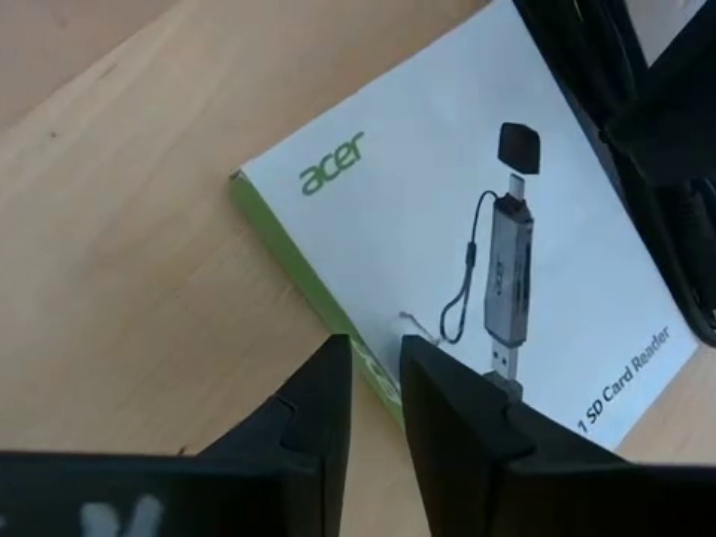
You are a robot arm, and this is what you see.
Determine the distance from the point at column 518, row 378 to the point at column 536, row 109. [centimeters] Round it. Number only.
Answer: 7
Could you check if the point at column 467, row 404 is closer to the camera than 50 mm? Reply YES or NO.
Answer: NO.
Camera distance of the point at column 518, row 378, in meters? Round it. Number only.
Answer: 0.12
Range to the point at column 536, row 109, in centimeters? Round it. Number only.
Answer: 13
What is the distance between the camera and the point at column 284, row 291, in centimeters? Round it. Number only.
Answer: 11
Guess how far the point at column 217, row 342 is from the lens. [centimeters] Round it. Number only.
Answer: 11
